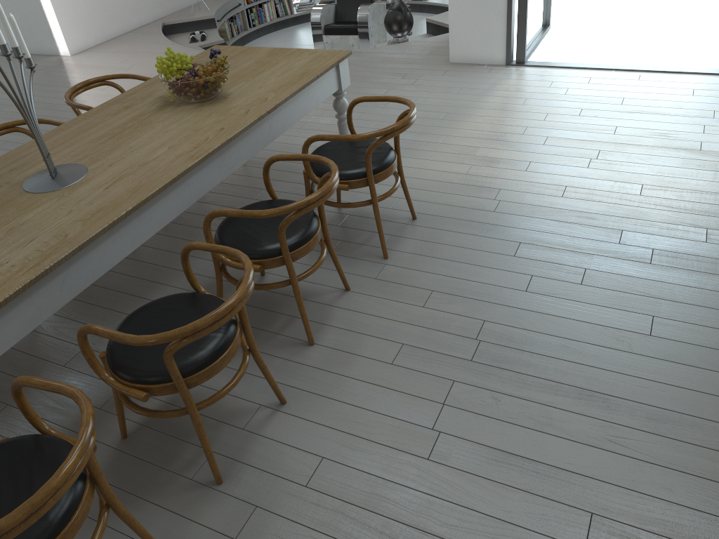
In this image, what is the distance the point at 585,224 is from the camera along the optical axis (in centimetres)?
335

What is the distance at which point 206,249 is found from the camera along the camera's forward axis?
7.39 ft

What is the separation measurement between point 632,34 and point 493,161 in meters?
2.89

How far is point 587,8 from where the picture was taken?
22.1 ft

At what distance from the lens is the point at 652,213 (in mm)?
3371

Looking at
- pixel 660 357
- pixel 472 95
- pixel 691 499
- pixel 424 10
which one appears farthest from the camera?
pixel 424 10

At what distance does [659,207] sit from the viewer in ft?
11.2

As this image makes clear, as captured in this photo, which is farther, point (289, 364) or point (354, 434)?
point (289, 364)

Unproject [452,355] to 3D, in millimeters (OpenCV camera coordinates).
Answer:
(396, 445, 2647)

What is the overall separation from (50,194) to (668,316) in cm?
265

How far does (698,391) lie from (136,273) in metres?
2.76

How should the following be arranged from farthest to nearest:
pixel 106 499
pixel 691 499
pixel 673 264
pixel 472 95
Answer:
pixel 472 95 > pixel 673 264 > pixel 691 499 > pixel 106 499

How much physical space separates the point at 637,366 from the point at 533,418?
1.70 feet

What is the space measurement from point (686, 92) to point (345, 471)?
3968mm

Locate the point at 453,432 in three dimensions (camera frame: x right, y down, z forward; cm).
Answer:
(35, 68, 232)

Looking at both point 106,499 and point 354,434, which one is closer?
point 106,499

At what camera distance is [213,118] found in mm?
3017

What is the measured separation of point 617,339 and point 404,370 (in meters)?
0.91

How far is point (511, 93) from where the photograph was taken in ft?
16.3

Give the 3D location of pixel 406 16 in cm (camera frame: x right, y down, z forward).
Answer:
(50, -249, 661)

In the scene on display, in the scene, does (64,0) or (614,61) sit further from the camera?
(64,0)

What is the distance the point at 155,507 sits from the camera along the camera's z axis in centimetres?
219

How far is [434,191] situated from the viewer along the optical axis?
382cm
